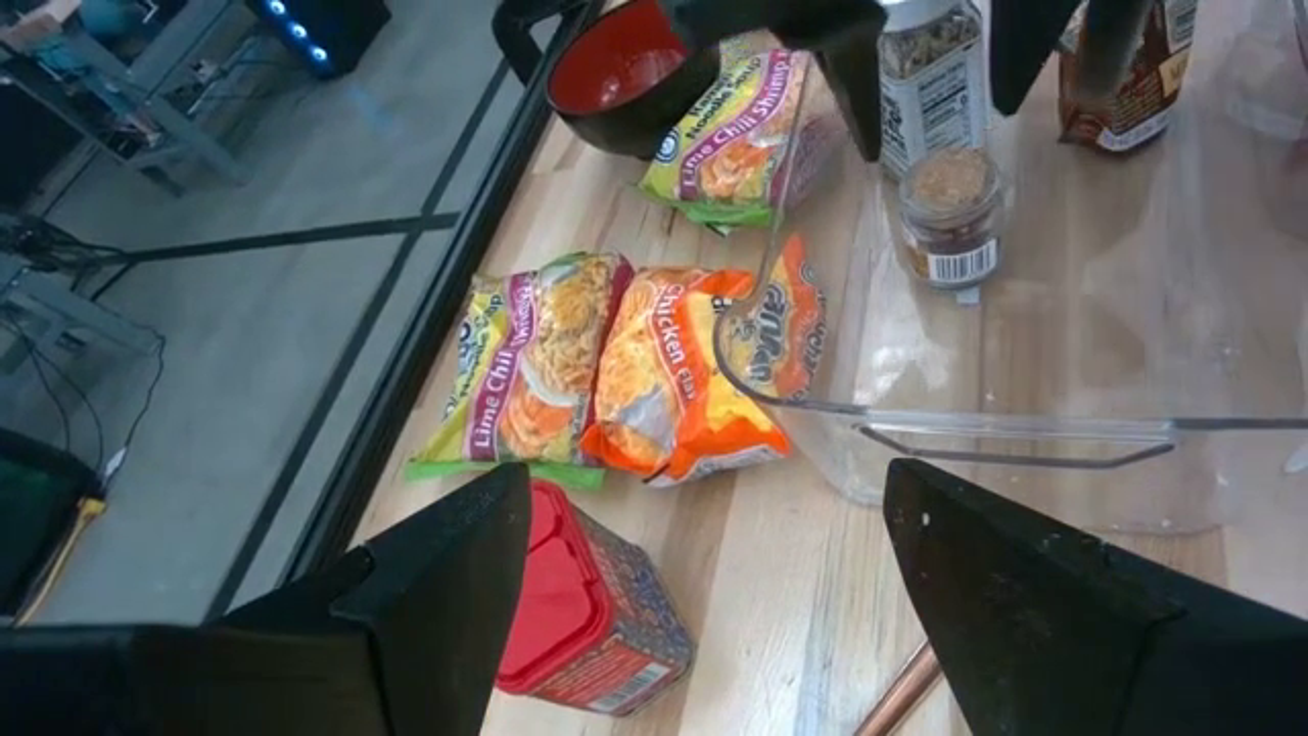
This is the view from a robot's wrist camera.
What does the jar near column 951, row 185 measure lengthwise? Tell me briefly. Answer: Somewhere around 2.3 inches.
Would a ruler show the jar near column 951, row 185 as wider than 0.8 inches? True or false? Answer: True.
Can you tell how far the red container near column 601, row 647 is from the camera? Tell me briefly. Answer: Roughly 8.5 inches.
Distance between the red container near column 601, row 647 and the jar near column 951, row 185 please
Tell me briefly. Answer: Around 8.7 inches, point to point.
